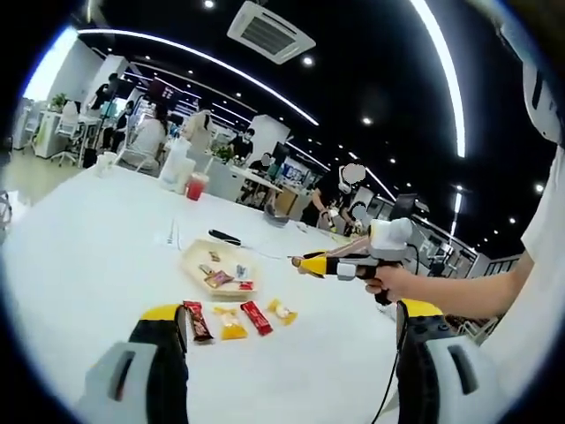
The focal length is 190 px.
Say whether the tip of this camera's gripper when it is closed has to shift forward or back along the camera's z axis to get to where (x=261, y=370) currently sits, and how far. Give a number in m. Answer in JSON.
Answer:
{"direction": "forward", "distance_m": 0.111}

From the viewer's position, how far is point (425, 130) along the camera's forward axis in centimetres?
237.2

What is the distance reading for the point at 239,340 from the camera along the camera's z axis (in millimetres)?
281

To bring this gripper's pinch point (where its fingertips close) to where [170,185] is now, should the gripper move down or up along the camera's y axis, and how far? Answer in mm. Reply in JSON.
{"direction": "up", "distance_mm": 204}

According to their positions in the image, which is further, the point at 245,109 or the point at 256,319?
the point at 245,109

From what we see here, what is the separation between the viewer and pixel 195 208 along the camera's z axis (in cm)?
75.4

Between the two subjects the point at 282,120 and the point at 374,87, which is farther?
the point at 282,120

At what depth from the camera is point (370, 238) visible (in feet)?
1.000

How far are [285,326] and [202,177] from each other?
0.743 metres

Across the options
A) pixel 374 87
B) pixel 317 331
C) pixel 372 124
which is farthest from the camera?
pixel 372 124

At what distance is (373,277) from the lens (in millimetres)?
281

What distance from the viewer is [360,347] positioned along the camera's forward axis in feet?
1.256

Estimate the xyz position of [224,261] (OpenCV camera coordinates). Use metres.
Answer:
(-0.180, 0.125, 0.497)

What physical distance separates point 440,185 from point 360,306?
16.392ft

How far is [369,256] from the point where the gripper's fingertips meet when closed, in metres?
0.229

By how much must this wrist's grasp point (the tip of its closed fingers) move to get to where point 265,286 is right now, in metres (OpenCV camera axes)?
(-0.061, 0.141, 0.368)

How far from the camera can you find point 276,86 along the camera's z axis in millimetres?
3434

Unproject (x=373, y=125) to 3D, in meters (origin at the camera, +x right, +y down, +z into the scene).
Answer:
(1.822, -1.949, 3.317)

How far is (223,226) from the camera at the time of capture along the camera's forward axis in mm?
731

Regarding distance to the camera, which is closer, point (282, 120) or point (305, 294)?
point (305, 294)

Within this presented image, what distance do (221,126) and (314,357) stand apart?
6.492 metres

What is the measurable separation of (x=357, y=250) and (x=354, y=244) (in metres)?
0.013

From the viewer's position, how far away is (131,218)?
0.411 meters

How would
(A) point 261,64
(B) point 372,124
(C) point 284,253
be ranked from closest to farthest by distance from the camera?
(C) point 284,253, (A) point 261,64, (B) point 372,124

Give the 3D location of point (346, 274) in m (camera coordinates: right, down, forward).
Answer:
(0.096, 0.093, 0.288)

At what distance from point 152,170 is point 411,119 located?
13.143 feet

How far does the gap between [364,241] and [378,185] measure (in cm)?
598.8
